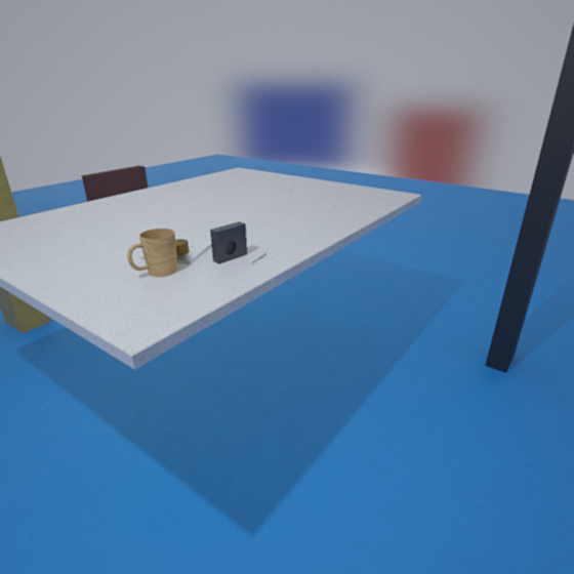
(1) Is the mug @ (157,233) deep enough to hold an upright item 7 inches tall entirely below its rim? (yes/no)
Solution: No.
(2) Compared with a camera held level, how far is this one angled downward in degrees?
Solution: 27 deg.
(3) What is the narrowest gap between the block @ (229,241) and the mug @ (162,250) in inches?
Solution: 3 inches.
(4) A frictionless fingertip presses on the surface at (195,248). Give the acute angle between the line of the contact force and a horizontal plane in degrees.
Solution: 88 deg.
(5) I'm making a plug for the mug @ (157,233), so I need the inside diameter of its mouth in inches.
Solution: 3 inches.
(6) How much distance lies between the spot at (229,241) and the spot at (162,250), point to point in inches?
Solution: 7 inches.
